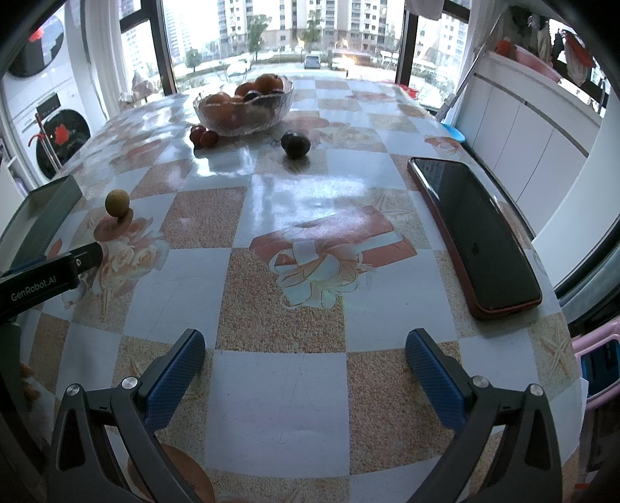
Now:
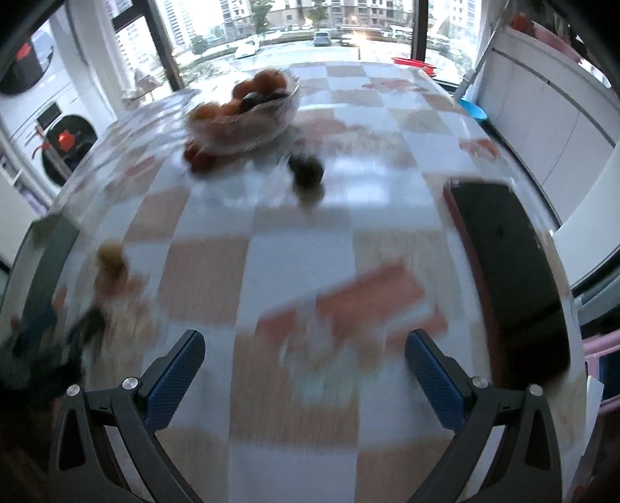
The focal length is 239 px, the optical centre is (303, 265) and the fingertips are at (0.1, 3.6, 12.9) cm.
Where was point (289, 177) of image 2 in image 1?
[280, 153]
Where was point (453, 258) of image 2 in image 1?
[416, 209]
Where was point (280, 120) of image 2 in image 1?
[275, 112]
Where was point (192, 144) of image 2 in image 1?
[198, 127]
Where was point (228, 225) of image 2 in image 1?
[227, 183]
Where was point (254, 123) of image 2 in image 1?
[255, 111]
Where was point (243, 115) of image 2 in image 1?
[248, 102]
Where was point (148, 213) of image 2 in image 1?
[153, 178]
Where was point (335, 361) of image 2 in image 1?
[319, 269]
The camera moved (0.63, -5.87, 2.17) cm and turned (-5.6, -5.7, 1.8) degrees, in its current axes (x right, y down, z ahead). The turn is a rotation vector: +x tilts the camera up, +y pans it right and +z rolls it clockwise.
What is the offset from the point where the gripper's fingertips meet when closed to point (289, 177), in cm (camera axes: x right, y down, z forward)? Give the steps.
Same point in image 1: (280, 153)
Lens distortion: too large to triangulate
Estimated depth ≈ 18.1 cm
Right of the camera ≈ -1.2 cm
Down from the camera ≈ -7.0 cm
From the fingertips = (right, down, depth) - fingertips = (-1.2, -7.0, 18.1) - (0.1, 3.6, 12.9) = (-1.3, -10.6, 5.2) cm
If I closed now, would that point be between the fingertips? no
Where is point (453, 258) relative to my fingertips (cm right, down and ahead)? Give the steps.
Same point in image 1: (416, 209)
Lens distortion: too large to triangulate
Estimated depth ≈ 13.2 cm
Right of the camera ≈ 9.7 cm
Down from the camera ≈ -0.4 cm
From the fingertips = (right, down, depth) - fingertips = (9.7, -0.4, 13.2) - (0.1, 3.6, 12.9) = (9.6, -4.0, 0.3) cm
If I closed now, would that point be between the fingertips? no
